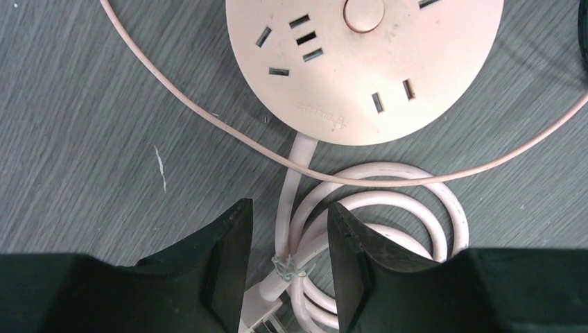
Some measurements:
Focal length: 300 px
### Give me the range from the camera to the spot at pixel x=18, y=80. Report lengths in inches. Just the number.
5.6

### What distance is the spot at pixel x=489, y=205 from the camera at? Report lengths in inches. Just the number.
6.3

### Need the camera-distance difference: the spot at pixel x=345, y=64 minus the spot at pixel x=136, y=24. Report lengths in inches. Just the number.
-0.9

